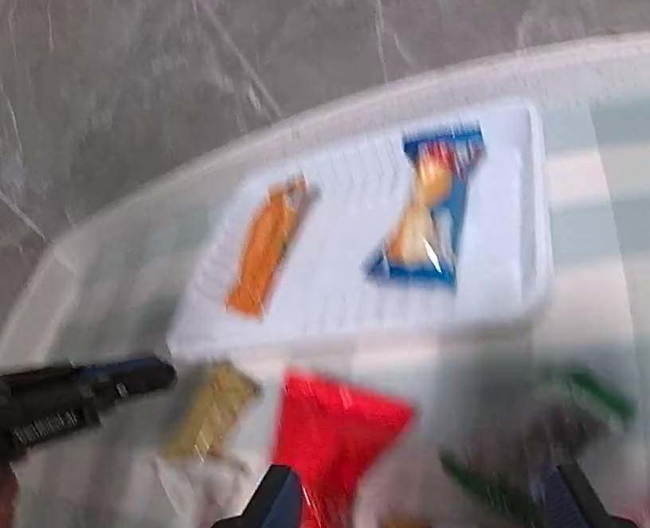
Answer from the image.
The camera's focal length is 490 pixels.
Need to know the nearer one: the red packet seen at [334, 457] or the point at [573, 106].
Answer: The red packet seen at [334, 457].
Could you estimate how much farther the gold packet seen at [210, 421] is from the camera than the point at [378, 514]? No need to be exact. Write numbers in words.
Answer: Nine centimetres.
Nearer to camera: the point at [202, 69], or the point at [165, 148]?
Answer: The point at [202, 69].
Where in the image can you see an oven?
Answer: No oven in view.
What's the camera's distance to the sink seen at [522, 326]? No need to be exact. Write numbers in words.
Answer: No sink visible.
